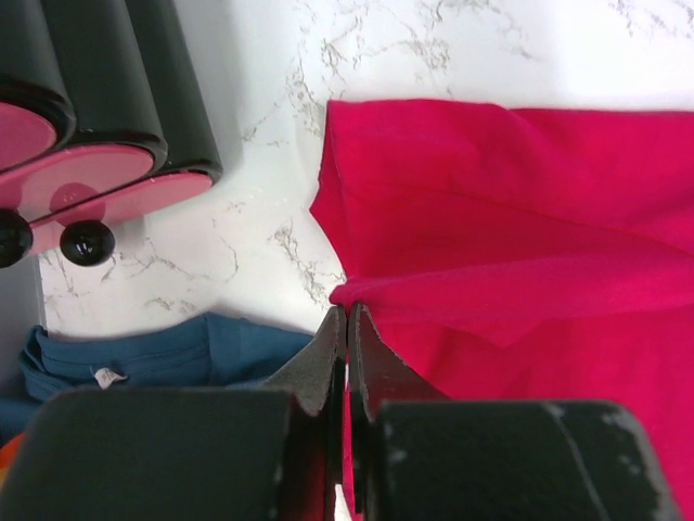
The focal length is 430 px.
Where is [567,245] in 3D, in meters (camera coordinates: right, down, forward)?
(0.125, -0.010, 0.247)

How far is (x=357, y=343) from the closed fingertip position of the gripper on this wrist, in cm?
4.3

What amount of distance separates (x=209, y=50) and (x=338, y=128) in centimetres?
11.4

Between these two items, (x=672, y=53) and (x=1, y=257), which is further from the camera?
(x=672, y=53)

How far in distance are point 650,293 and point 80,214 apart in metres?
0.332

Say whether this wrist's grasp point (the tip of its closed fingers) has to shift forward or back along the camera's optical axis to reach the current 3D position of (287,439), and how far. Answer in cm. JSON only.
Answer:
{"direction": "back", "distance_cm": 11.4}

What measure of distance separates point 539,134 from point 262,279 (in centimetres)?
19.4

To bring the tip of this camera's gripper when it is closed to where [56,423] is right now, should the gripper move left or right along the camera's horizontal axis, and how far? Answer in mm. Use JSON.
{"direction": "left", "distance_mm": 21}

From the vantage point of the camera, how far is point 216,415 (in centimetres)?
3.3

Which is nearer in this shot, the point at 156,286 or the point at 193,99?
the point at 193,99

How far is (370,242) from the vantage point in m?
0.262

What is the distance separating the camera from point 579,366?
25.2 centimetres

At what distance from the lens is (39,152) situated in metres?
0.163

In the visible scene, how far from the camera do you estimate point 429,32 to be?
0.265 metres

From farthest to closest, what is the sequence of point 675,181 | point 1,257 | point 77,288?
point 77,288 → point 675,181 → point 1,257

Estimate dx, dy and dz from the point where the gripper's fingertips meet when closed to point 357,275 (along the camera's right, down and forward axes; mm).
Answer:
(4, -10, 119)

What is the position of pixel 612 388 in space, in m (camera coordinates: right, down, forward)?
(0.153, 0.074, 0.249)

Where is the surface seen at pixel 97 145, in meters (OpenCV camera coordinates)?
(-0.109, -0.050, 0.180)

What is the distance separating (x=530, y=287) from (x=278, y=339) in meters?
0.156

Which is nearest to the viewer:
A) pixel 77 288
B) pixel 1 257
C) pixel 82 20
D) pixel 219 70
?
pixel 82 20

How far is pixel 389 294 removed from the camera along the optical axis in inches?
7.15

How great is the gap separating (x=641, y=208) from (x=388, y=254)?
149 millimetres

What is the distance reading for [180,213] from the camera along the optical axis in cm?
29.5

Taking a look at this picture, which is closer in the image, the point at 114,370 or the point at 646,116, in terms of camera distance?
the point at 646,116

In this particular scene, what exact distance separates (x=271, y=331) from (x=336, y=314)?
152mm

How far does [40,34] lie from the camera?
14.7 centimetres

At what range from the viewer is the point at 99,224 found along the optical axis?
26.7 centimetres
